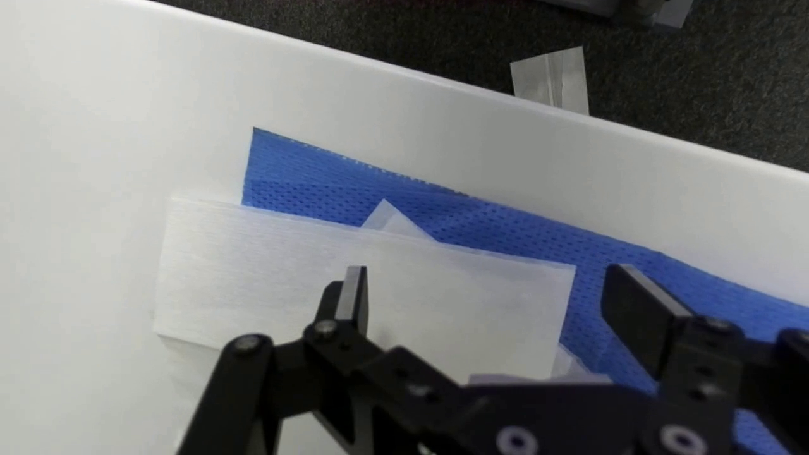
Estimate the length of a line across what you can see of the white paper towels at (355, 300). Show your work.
Actual span ≈ 19.8 cm
Opposite edges: (159, 265), (558, 337)
Span in pixels = √((558 - 159)² + (337 - 265)²) = 405 px
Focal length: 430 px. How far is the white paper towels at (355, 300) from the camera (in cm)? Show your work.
Distance from the camera = focal length · actual span / span in pixels = 430 · 19.8 / 405 = 21.0 cm
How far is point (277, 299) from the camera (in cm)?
21.6
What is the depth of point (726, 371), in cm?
8.8
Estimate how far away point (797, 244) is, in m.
0.166
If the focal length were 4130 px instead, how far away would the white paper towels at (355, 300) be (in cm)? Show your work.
Distance from the camera = focal length · actual span / span in pixels = 4130 · 19.8 / 405 = 201.9 cm
